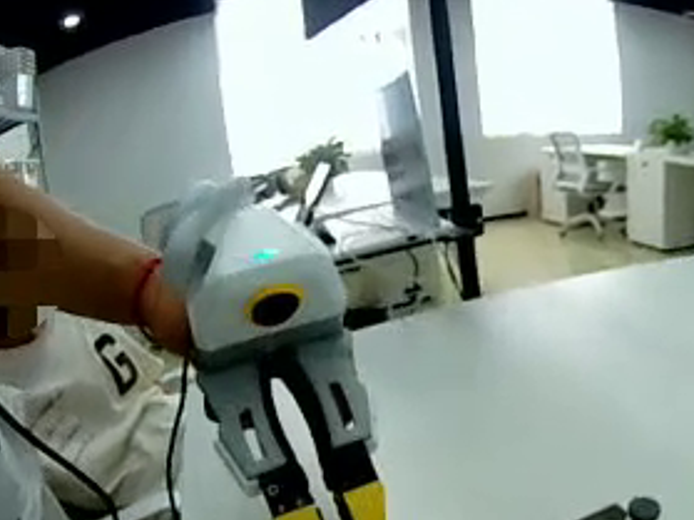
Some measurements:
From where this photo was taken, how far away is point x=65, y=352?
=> Around 0.871 meters
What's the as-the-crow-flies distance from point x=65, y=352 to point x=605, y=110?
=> Around 5.086 meters
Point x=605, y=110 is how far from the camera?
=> Around 4.670 meters
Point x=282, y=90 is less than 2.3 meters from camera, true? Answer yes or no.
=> No
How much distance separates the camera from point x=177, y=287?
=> Around 0.251 meters
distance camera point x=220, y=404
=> Around 0.255 meters
